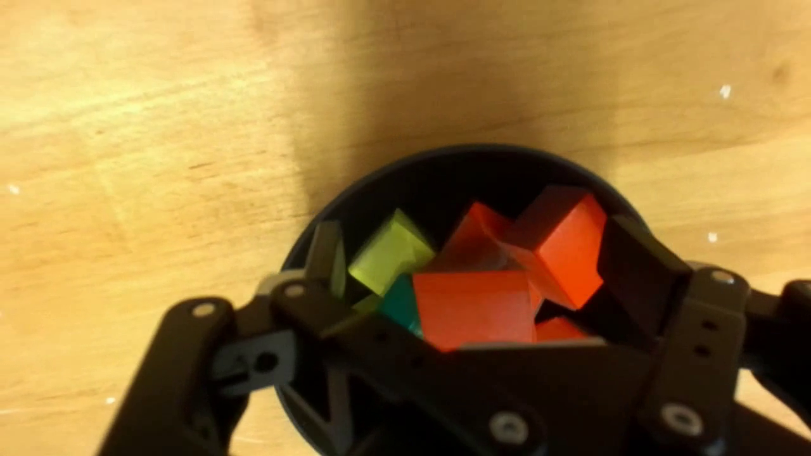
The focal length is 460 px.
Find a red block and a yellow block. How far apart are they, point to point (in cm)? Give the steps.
Red block: at (474, 308), depth ≈ 18.6 cm
Yellow block: at (389, 253), depth ≈ 21.5 cm
Gap across the image ≈ 4.1 cm
Depth gap = 21.5 - 18.6 = 2.9 cm
Straight-line distance = √(gap across the image² + depth gap²) = √(4.1² + 2.9²) = 5.0 cm
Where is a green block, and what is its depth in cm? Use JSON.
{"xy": [401, 301], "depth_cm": 20.5}
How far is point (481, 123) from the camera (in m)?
0.23
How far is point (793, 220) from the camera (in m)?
0.25
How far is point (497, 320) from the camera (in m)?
0.19
